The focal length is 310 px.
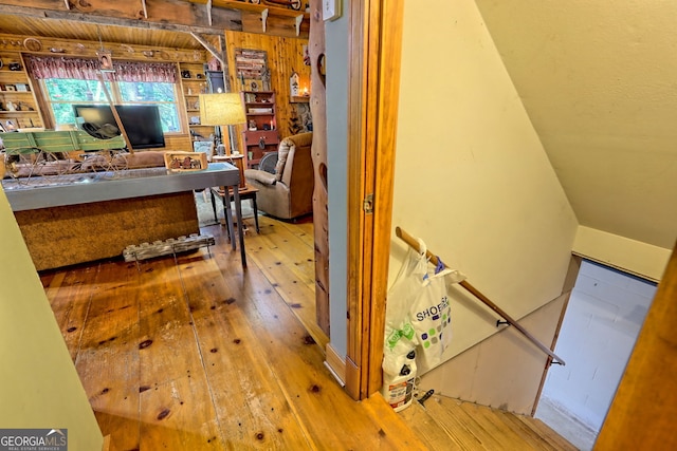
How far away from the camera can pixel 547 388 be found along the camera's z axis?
13.9 feet

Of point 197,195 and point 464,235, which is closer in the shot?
point 464,235

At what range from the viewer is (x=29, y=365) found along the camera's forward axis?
74 cm

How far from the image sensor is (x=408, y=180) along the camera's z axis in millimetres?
1263

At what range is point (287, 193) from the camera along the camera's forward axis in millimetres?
3463

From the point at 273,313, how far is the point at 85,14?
4249 millimetres

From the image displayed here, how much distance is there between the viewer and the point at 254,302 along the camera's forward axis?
2051 millimetres

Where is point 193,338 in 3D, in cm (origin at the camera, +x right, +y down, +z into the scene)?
(-81, 63, 171)

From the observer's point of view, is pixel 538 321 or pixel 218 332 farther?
pixel 538 321

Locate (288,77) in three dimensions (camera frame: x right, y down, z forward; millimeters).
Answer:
(-969, -2857, 5914)

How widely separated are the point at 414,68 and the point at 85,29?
23.2ft

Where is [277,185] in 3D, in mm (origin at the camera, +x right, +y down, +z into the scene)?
(-700, -463, 3529)

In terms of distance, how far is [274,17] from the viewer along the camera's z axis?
456 cm

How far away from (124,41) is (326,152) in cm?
761

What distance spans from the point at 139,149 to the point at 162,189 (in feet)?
18.4

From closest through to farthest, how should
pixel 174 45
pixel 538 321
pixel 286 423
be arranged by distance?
pixel 286 423 < pixel 538 321 < pixel 174 45

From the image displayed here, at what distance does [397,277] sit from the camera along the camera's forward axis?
1386mm

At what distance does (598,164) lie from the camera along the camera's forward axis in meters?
1.59

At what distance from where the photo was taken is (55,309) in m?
1.95

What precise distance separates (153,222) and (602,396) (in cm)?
523

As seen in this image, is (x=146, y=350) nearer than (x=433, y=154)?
No

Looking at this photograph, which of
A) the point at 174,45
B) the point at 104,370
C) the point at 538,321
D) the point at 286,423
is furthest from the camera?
the point at 174,45

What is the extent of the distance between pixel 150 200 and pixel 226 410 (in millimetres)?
1958
